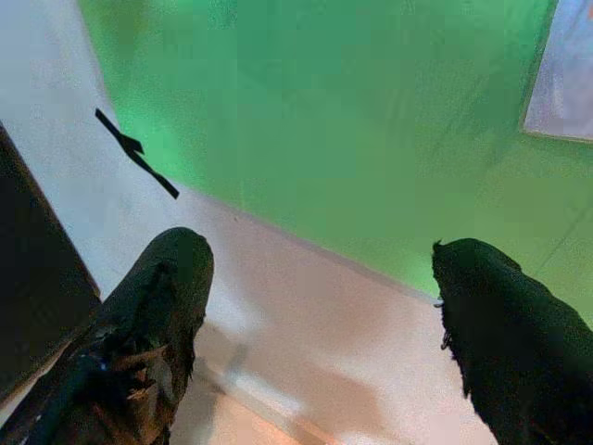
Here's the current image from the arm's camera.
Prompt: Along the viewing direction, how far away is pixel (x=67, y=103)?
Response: 0.420 meters.

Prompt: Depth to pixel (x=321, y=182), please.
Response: 0.288 meters.

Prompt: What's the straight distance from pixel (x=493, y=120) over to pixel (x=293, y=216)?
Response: 0.180 meters.

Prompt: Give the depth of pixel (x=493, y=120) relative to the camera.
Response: 0.199 meters.

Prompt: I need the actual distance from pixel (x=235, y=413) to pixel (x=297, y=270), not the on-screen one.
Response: 0.524 meters.

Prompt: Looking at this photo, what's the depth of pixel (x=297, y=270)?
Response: 0.382 meters.

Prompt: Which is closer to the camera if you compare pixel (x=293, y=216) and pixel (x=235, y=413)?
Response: Pixel (x=293, y=216).

